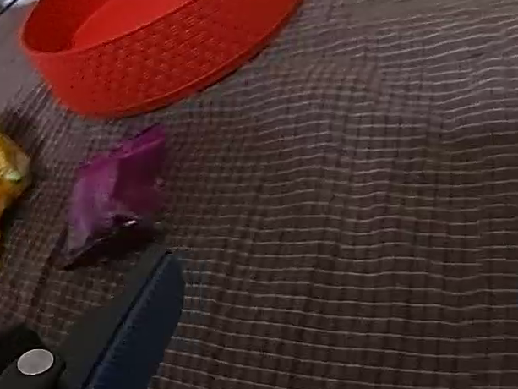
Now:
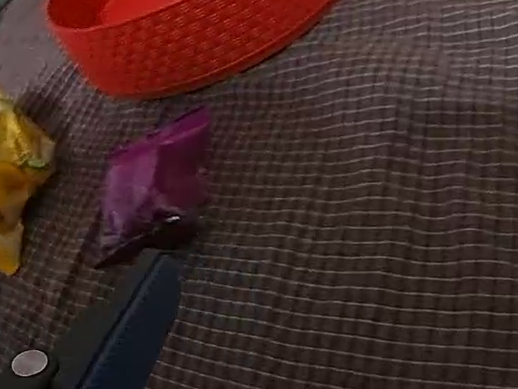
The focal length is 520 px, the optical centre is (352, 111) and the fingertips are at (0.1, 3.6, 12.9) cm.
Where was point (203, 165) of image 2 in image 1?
[160, 176]
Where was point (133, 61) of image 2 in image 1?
[100, 82]
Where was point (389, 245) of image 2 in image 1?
[319, 245]
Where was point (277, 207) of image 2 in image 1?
[223, 213]
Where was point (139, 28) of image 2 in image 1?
[104, 52]
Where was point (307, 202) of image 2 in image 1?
[249, 208]
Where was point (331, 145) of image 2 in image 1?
[272, 157]
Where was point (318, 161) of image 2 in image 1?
[261, 172]
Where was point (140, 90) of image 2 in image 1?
[106, 110]
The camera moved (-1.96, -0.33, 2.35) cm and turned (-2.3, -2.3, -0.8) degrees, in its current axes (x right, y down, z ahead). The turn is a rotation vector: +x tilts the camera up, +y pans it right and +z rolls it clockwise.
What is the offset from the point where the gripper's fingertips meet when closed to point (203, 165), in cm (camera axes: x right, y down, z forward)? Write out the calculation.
In image 1: (160, 176)
Lens distortion: too large to triangulate
Depth by eye ≈ 23.8 cm
Right of the camera ≈ -7.1 cm
Down from the camera ≈ 2.5 cm
Offset = (right, down, depth) − fingertips = (-7.1, 2.5, 23.8) − (0.1, 3.6, 12.9) = (-7.2, -1.1, 10.9) cm
Would the fingertips close on that exact spot? no
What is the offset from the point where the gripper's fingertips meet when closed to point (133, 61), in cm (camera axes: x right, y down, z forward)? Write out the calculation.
In image 1: (100, 82)
Lens distortion: too large to triangulate
Depth by eye ≈ 25.8 cm
Right of the camera ≈ -11.6 cm
Down from the camera ≈ -2.7 cm
Offset = (right, down, depth) − fingertips = (-11.6, -2.7, 25.8) − (0.1, 3.6, 12.9) = (-11.7, -6.3, 12.9) cm
Would the fingertips close on that exact spot? no
